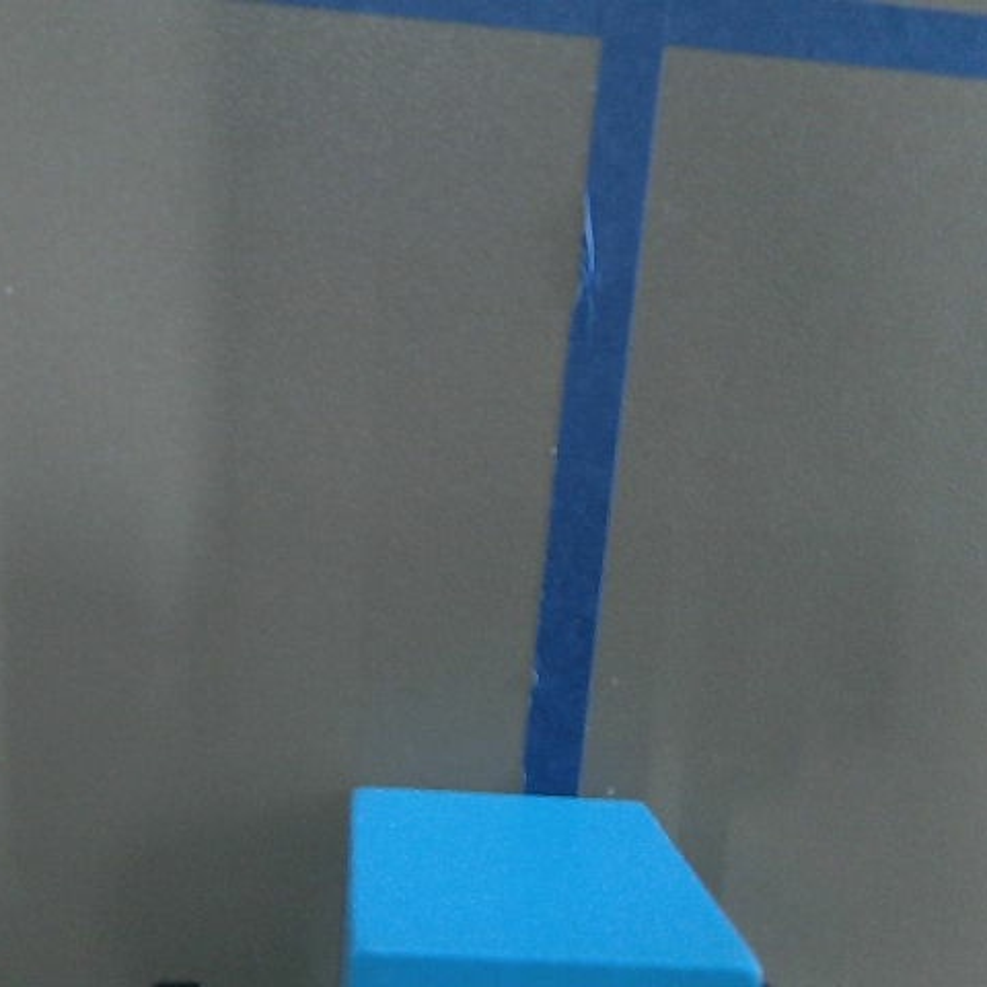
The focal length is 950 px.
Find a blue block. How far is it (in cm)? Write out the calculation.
Location: (476, 889)
Edges: (350, 888), (704, 888)
Size in the image = 704 − 350 = 354 px
Real size ≈ 4.9 cm
Distance from the camera = focal length × real size / size in the image = 950 × 4.9 / 354 = 13.1 cm
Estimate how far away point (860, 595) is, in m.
0.163
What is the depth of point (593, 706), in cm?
16.3
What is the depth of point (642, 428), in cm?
15.9
